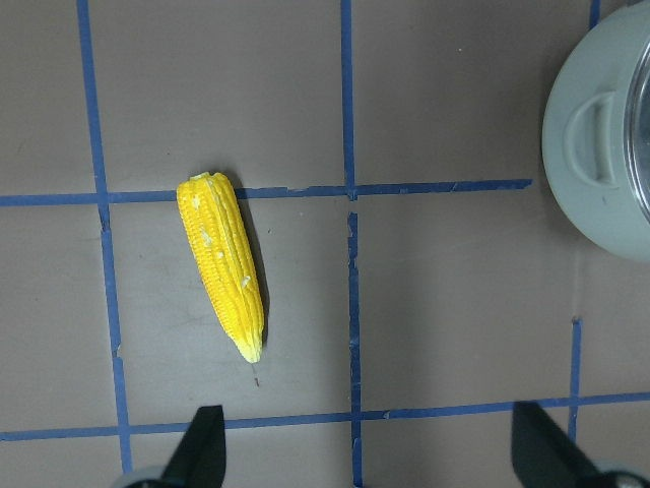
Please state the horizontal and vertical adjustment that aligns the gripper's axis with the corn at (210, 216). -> Left: 11.5 centimeters, then up: 5.6 centimeters.
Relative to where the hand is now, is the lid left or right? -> Right.
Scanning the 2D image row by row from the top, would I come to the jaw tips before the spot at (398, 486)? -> Yep.
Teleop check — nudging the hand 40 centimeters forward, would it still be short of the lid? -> Nope.
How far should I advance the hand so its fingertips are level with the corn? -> 25.8 centimeters.
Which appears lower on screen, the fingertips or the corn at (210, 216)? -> The fingertips.
